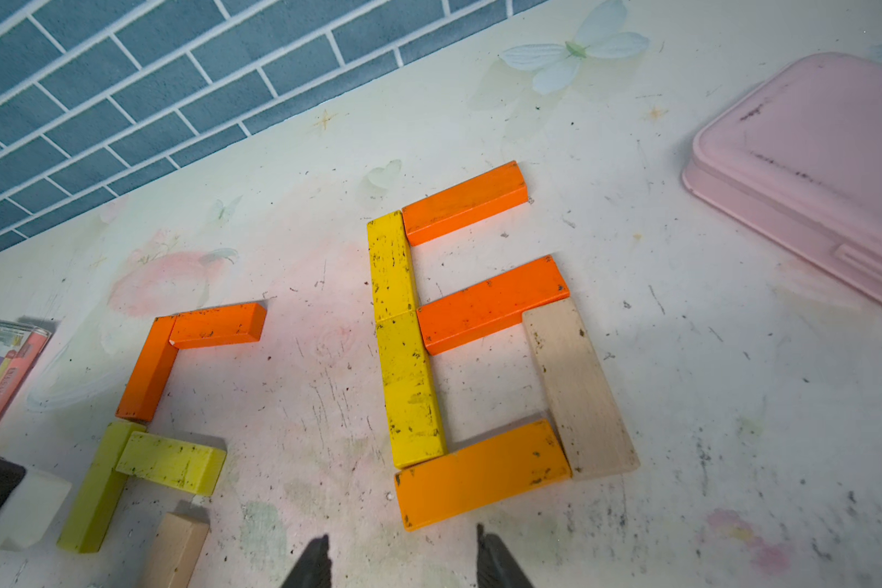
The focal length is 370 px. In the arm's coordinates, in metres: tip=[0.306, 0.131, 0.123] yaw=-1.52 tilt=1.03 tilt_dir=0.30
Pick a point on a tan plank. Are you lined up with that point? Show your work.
Tan plank: pixel (598, 445)
Where the gripper would land if lowered straight down: (477, 558)
Offset right in the image ≈ 0.064 m
Offset up in the image ≈ 0.044 m
Image right, in the arm's axes = (cos(yaw), sin(yaw)) = (cos(-1.52), sin(-1.52)) = (0.051, -0.999)
Image up, in the arm's axes = (-sin(yaw), cos(yaw)) = (0.999, 0.051)
Move = offset right × image right + offset up × image up = 0.064 × (0.051, -0.999) + 0.044 × (0.999, 0.051) = (0.047, -0.062) m
Target = tip + move = (0.306, 0.131) + (0.047, -0.062) = (0.353, 0.069) m
Length of the move = √(0.047² + (-0.062)²) = 0.078 m
Lined up (within 0.02 m)? 0.078 ≥ 0.02, so no
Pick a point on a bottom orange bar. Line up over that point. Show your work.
Bottom orange bar: pixel (518, 461)
Where the gripper would land if lowered straight down: (477, 558)
Offset right in the image ≈ 0.027 m
Offset up in the image ≈ 0.040 m
Image right, in the arm's axes = (cos(yaw), sin(yaw)) = (cos(-1.52), sin(-1.52)) = (0.051, -0.999)
Image up, in the arm's axes = (-sin(yaw), cos(yaw)) = (0.999, 0.051)
Move = offset right × image right + offset up × image up = 0.027 × (0.051, -0.999) + 0.040 × (0.999, 0.051) = (0.041, -0.025) m
Target = tip + move = (0.306, 0.131) + (0.041, -0.025) = (0.347, 0.106) m
Length of the move = √(0.041² + (-0.025)²) = 0.048 m
Lined up to begin with (within 0.02 m)? 0.048 ≥ 0.02, so no
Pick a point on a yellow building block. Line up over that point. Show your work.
Yellow building block: pixel (412, 408)
Where the gripper would land if lowered straight down: (477, 558)
Offset right in the image ≈ -0.027 m
Offset up in the image ≈ 0.071 m
Image right, in the arm's axes = (cos(yaw), sin(yaw)) = (cos(-1.52), sin(-1.52)) = (0.051, -0.999)
Image up, in the arm's axes = (-sin(yaw), cos(yaw)) = (0.999, 0.051)
Move = offset right × image right + offset up × image up = -0.027 × (0.051, -0.999) + 0.071 × (0.999, 0.051) = (0.070, 0.031) m
Target = tip + move = (0.306, 0.131) + (0.070, 0.031) = (0.376, 0.162) m
Length of the move = √(0.070² + 0.031²) = 0.077 m
Lined up to begin with (within 0.02 m)? 0.077 ≥ 0.02, so no
